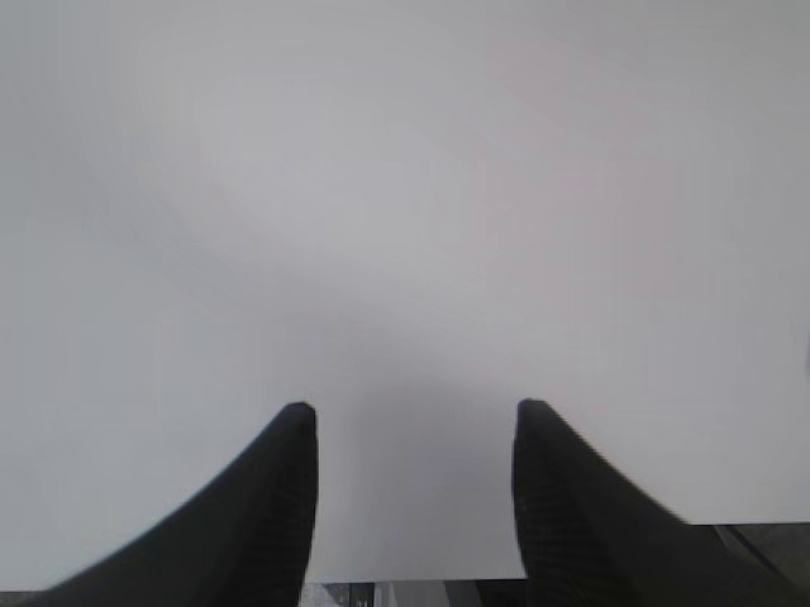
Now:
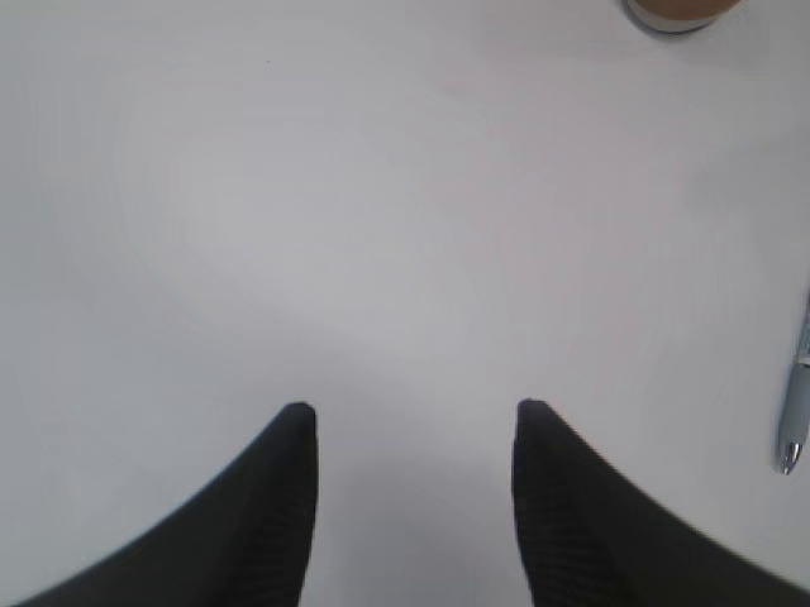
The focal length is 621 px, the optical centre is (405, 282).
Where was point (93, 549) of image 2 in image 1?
[122, 449]
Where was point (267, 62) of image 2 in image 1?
out of view
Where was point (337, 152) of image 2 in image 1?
[356, 41]
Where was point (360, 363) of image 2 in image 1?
[383, 268]
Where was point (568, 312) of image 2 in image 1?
[603, 215]
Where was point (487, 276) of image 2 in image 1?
[517, 177]
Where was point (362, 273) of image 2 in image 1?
[385, 174]
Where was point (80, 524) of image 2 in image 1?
[108, 425]
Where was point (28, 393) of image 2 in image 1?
[48, 297]
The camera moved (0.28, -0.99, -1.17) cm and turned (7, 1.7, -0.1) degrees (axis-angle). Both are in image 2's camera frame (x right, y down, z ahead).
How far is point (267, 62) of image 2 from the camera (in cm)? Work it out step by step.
In image 1: out of view, so can't triangulate
Depth ≈ 30.2 cm
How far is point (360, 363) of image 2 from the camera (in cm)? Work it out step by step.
In image 1: (383, 268)
Lens distortion: small
Corrected for the turn = (383, 268) rotated by (-7, -1.7, 0.1) degrees = (364, 344)
Disparity in y = 344 − 363 = -19 px
Pixels from centre = 344 − 282 = 62 px
Depth = (focal length × move down − pixels from centre × move ahead) ÷ disparity = (621 × (-0.99) − 62 × (-1.17)) ÷ (-19) = (-614.79 − (-72.54)) ÷ (-19) = -542.25 ÷ (-19) = 28.5 cm
